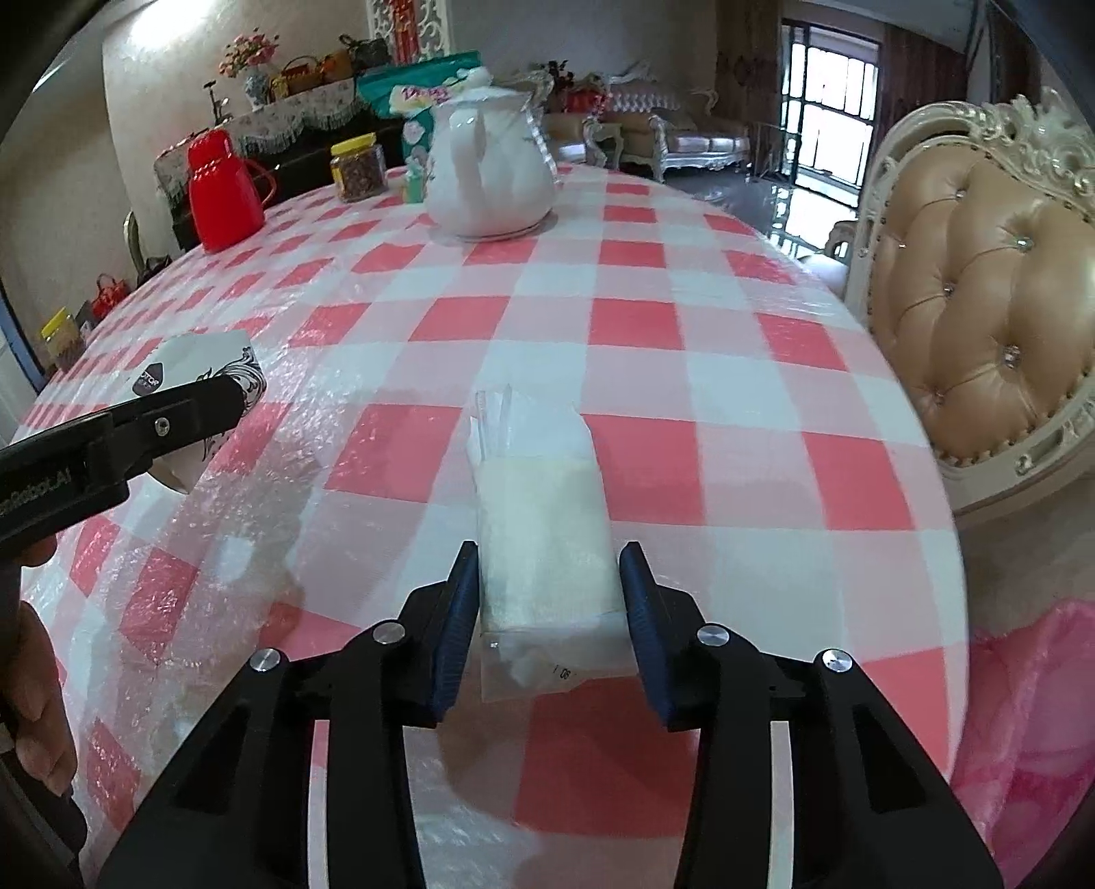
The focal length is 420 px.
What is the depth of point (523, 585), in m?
0.10
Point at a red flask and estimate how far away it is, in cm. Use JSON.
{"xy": [233, 195], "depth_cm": 48.7}
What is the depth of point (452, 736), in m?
0.11
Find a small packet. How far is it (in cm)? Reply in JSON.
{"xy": [553, 619], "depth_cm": 9.9}
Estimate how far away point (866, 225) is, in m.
0.46
